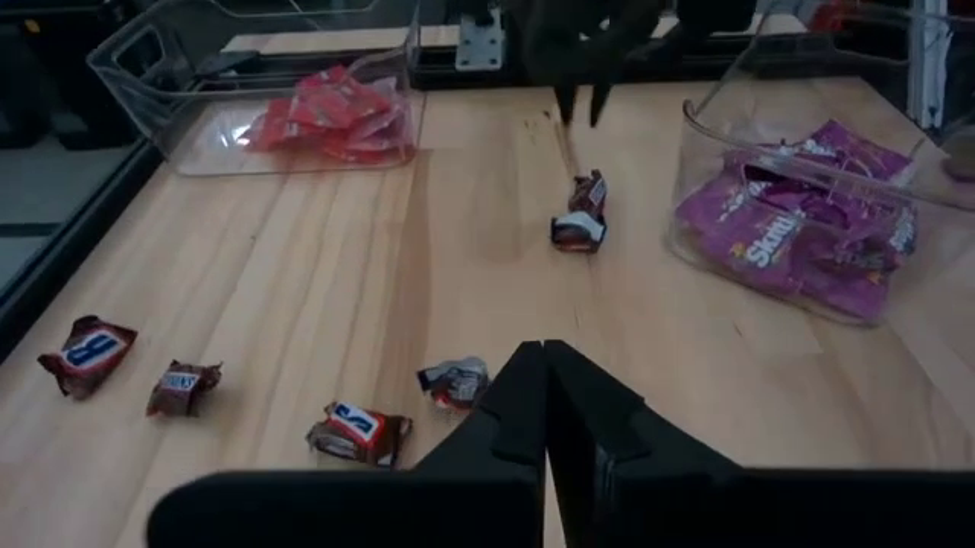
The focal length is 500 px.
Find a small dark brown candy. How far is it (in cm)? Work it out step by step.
Position in the image: (188, 381)
Endpoints: (154, 388), (214, 388)
Apparent span = 214 - 154 = 60 px
Real span ≈ 3.3 cm
Distance from the camera = focal length × real span / apparent span = 500 × 3.3 / 60 = 27.5 cm
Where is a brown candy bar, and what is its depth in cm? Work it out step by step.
Position in the image: (99, 341)
Endpoints: (70, 332), (109, 373)
Apparent span = √((109 - 70)² + (373 - 332)²) = 57 px
Real span ≈ 3.5 cm
Distance from the camera = focal length × real span / apparent span = 500 × 3.5 / 57 = 30.7 cm
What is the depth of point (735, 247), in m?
0.334
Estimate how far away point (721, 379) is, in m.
0.288
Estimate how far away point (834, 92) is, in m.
0.512
